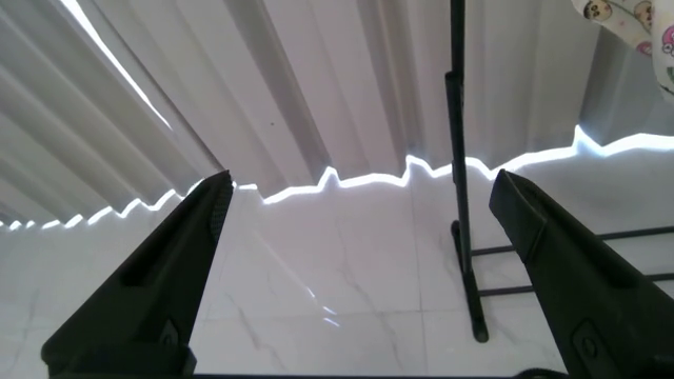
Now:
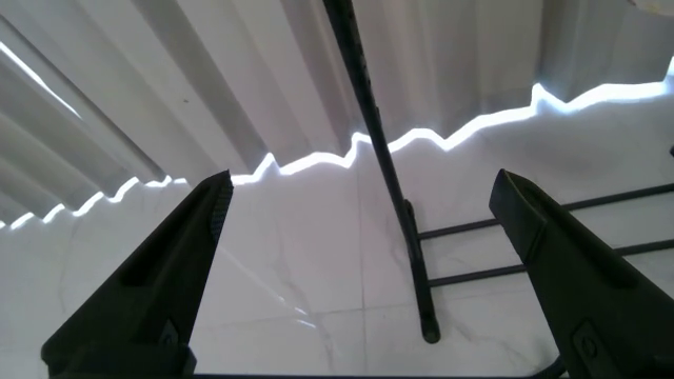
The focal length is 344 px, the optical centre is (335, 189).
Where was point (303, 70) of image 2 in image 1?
[379, 104]
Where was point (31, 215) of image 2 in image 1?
[109, 209]
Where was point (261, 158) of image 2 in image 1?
[322, 172]
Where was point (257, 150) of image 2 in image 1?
[320, 164]
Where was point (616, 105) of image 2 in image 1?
[647, 150]
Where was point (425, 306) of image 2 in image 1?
[476, 312]
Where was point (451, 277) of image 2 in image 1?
[497, 289]
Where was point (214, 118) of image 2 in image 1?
[293, 138]
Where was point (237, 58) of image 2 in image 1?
[324, 91]
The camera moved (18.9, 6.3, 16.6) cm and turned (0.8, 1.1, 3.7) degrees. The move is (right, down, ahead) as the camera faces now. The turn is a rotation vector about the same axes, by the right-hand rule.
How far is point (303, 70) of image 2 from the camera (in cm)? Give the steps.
In image 1: (379, 104)
Lens distortion: small
Without the rotation = (379, 104) rotated by (-0.8, -1.1, -3.7) degrees = (367, 107)
Disparity in x = 367 − 303 = 64 px
Pixels from centre = 367 − 335 = 32 px
Depth = (focal length × move right − pixels from centre × move ahead) ÷ disparity = (344 × 18.9 − 32 × 16.6) ÷ 64 = (6501.6 − 531.2) ÷ 64 = 5970.4 ÷ 64 = 93.3 cm
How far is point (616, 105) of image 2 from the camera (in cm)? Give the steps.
In image 1: (647, 150)
Lens distortion: small
Without the rotation = (647, 150) rotated by (-0.8, -1.1, -3.7) degrees = (632, 136)
Disparity in y = 136 − 105 = 31 px
Pixels from centre = 136 − 189 = -53 px
Depth = (focal length × move down − pixels from centre × move ahead) ÷ disparity = (344 × 6.3 − (-53) × 16.6) ÷ 31 = (2167.2 − (-879.8)) ÷ 31 = 3047 ÷ 31 = 98.3 cm
